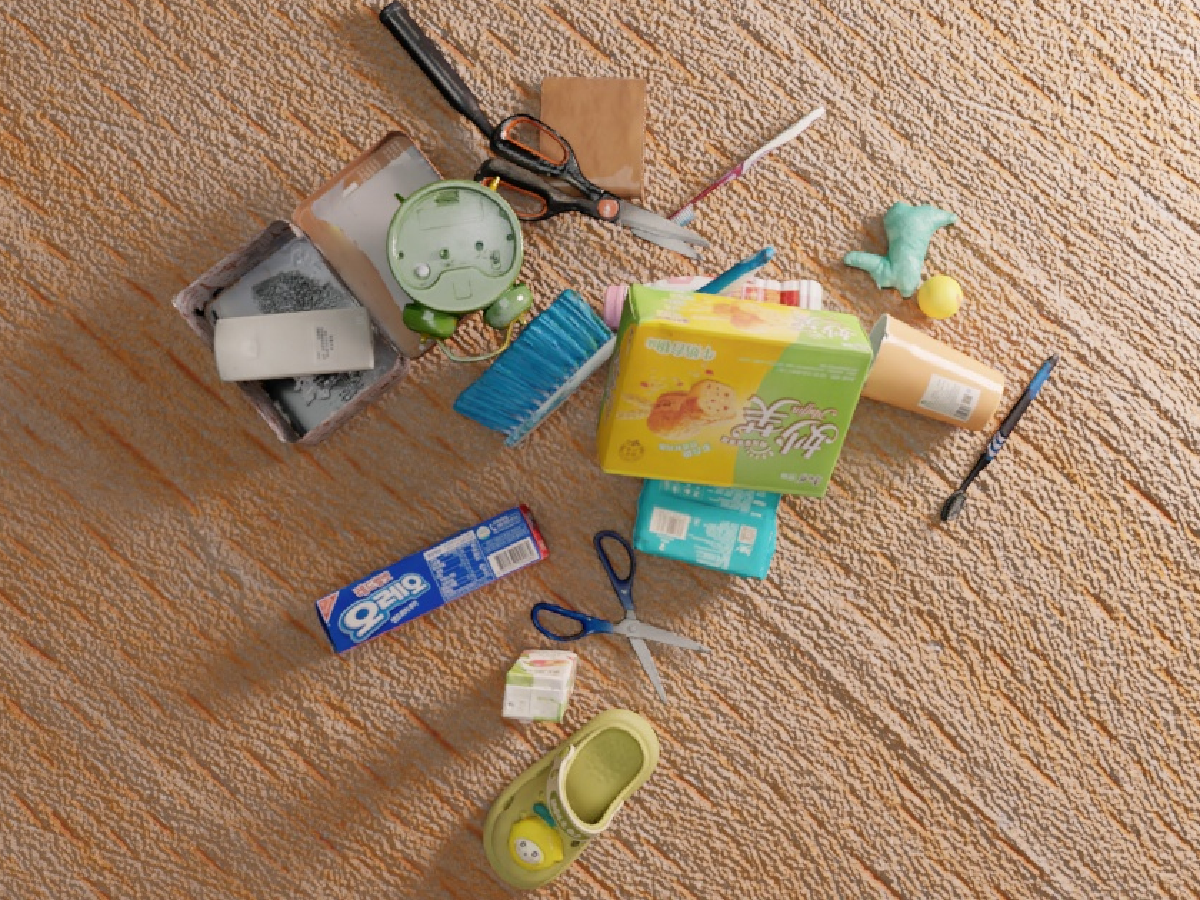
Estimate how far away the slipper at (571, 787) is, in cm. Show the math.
Edge pixels: (645, 718), (494, 870)
True size across the view ~ 19.2 cm
Size in the image = sqrt((645 - 494)**2 + (870 - 718)**2) = 214 px
Focal length ~ 1310 px
Depth = focal length * true size / size in the image = 1310 * 19.2 / 214 = 117.5 cm
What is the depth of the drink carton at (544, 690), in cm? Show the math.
Edge pixels: (505, 685), (573, 685)
True size across the view ~ 6.0 cm
Size in the image = 573 - 505 = 68 px
Depth = focal length * true size / size in the image = 1310 * 6.0 / 68 = 115.6 cm
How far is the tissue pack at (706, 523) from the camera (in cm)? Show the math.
Edge pixels: (636, 518), (776, 537)
True size across the view ~ 13.0 cm
Size in the image = sqrt((776 - 636)**2 + (537 - 518)**2) = 141 px
Depth = focal length * true size / size in the image = 1310 * 13.0 / 141 = 120.8 cm
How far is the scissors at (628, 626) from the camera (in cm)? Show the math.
Edge pixels: (549, 603), (664, 702)
True size across the view ~ 14.0 cm
Size in the image = sqrt((664 - 549)**2 + (702 - 603)**2) = 152 px
Depth = focal length * true size / size in the image = 1310 * 14.0 / 152 = 120.7 cm
